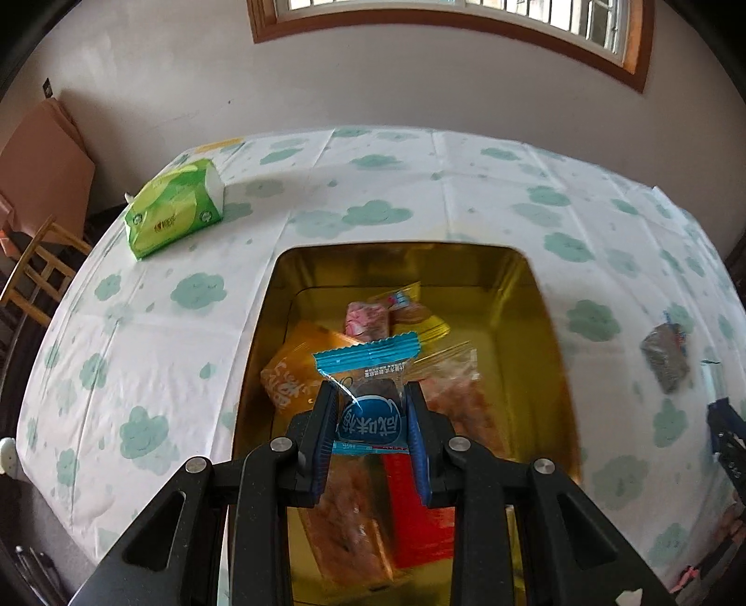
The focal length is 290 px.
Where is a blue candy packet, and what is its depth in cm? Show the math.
Location: (366, 373)
Opposite edges: (365, 343), (387, 453)
Size in pixels = sqrt((387 - 365)^2 + (453 - 343)^2) = 112 px
Real size ≈ 4.6 cm
Distance from the camera = focal length * real size / size in pixels = 290 * 4.6 / 112 = 11.9 cm
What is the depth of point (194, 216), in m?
0.274
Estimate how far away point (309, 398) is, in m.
0.151
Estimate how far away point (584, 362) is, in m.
0.183
